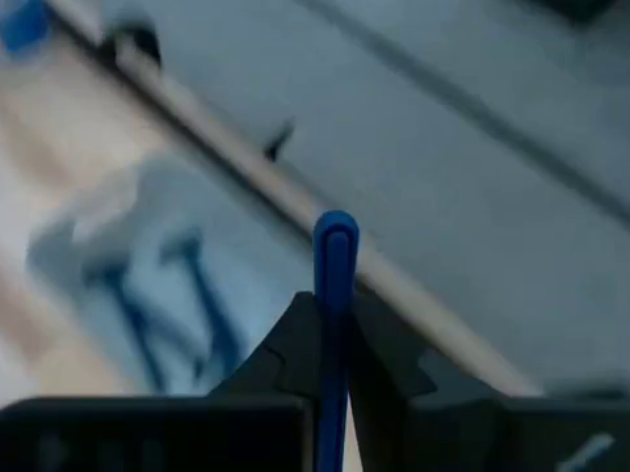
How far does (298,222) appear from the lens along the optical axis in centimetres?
40.6

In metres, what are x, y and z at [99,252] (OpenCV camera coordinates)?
(-0.183, 0.014, 0.349)

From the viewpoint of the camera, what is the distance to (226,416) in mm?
34

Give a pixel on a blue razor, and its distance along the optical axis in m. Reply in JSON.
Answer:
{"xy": [335, 262], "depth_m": 0.084}

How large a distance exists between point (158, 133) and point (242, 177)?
0.10m

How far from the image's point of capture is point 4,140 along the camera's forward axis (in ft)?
1.27

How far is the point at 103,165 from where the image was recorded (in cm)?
39.2

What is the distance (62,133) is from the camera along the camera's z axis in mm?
401

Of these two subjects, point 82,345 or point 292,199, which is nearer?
point 82,345

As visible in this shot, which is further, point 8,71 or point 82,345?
point 8,71

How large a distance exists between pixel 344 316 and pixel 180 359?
271mm

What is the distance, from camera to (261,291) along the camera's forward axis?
0.36 meters

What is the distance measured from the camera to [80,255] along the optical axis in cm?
34.5

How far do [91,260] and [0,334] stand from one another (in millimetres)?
84

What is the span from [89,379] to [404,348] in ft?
1.01

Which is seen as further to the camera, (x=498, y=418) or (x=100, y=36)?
(x=100, y=36)

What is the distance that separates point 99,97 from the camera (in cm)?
43.1

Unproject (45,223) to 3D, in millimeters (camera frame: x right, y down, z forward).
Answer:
(-234, -11, 354)
